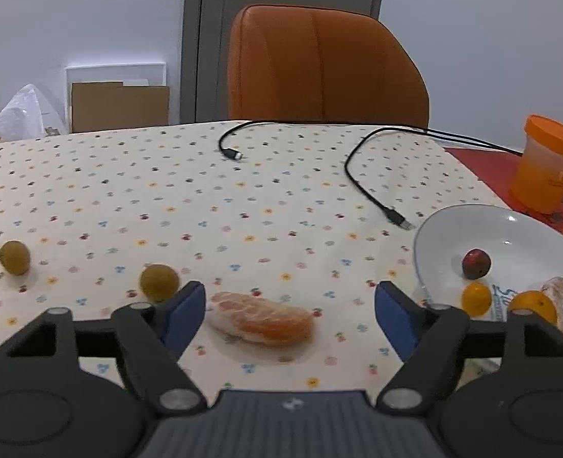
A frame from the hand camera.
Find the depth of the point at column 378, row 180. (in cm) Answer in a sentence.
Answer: I'd say 41.3 centimetres.
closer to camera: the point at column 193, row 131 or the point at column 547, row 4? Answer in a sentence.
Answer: The point at column 193, row 131 is the nearer one.
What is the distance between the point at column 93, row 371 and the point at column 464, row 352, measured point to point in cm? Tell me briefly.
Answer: Somewhere around 19.6 centimetres.
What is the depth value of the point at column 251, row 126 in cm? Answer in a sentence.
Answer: The point at column 251, row 126 sits about 48.9 centimetres away.
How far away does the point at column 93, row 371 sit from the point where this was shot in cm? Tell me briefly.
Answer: 19.2 centimetres or so.
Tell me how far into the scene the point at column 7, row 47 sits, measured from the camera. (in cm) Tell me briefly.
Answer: 119.3 centimetres.
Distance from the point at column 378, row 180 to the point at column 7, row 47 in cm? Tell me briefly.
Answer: 169.1 centimetres
